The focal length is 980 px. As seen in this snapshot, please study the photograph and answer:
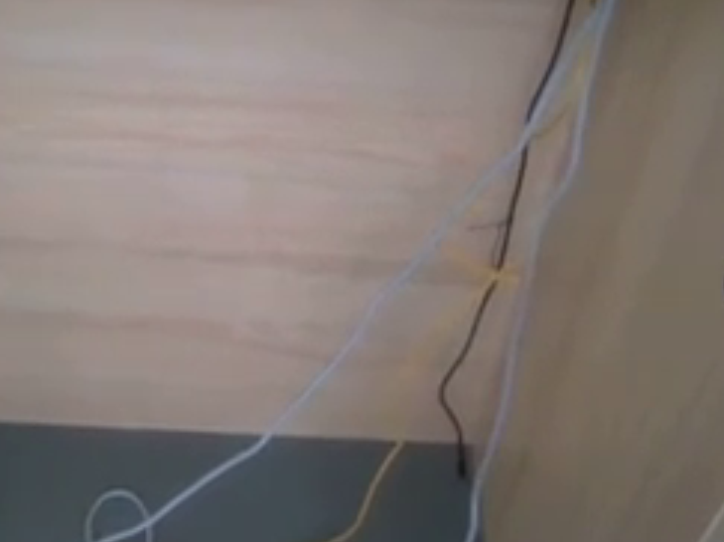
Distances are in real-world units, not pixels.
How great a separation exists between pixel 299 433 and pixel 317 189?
1.266 feet

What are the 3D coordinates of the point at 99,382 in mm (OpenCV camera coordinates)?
(-334, 142, 1214)

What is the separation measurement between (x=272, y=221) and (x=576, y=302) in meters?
0.332

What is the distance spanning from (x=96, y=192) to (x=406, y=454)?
1.729ft

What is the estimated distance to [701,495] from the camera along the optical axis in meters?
0.693

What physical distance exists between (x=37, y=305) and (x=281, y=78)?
416 mm

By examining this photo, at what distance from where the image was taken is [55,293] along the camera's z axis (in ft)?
3.664

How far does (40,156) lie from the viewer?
3.258 ft

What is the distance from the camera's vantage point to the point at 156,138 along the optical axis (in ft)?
3.241

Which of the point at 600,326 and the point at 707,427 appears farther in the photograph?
the point at 600,326

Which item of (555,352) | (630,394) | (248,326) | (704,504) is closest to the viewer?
(704,504)

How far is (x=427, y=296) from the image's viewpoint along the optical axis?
1.123m

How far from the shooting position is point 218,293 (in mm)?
1129

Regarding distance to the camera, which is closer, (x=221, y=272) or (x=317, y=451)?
(x=221, y=272)

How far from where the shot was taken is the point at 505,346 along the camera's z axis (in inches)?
45.74

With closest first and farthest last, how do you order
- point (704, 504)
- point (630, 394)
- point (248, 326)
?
point (704, 504) < point (630, 394) < point (248, 326)

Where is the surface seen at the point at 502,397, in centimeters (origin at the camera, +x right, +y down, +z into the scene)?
(16.1, 15.1, 117.8)

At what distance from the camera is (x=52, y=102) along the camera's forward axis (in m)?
0.955

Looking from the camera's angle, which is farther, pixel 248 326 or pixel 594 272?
pixel 248 326

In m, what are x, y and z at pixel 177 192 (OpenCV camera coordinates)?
(-0.199, -0.083, 1.034)

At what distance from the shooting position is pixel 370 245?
43.01 inches

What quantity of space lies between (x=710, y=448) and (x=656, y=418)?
0.086 meters

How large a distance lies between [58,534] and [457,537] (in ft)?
1.589
